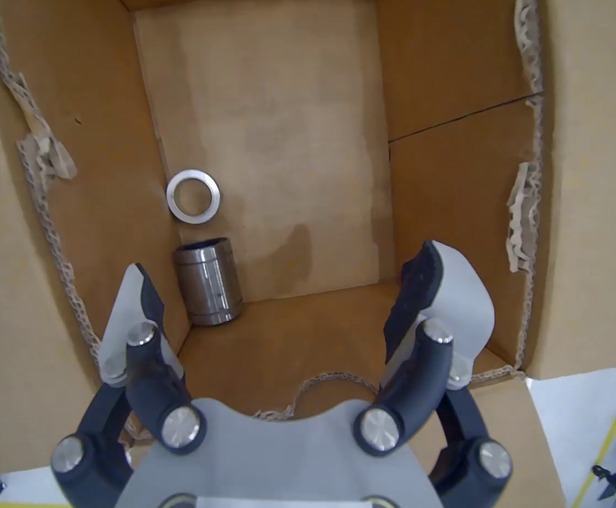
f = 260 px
[request] Need depth of point [450, 66] from the camera. Reply in plain English.
[reply] The depth is 16.0 cm.
[request] Depth to point [451, 86], please. Reply in plain English.
[reply] Somewhere near 16.3 cm.
[request] Along the viewing direction, how far away is point [258, 199]? Reply in plain English.
[reply] 25.4 cm, roughly.
[request] Range to point [350, 146]? Reply in plain English.
[reply] That's 25.6 cm.
[request] Where along the depth axis is point [483, 264], counting from the camera? Reply in plain English.
[reply] Around 16.8 cm.
[request] From the camera, how far is point [460, 94]? Reply in plain English.
[reply] I'd estimate 15.8 cm.
[request] Find out if point [402, 382] is farther than 4 cm from the camera
Write 1 for yes and 0 for no.
[reply] 1
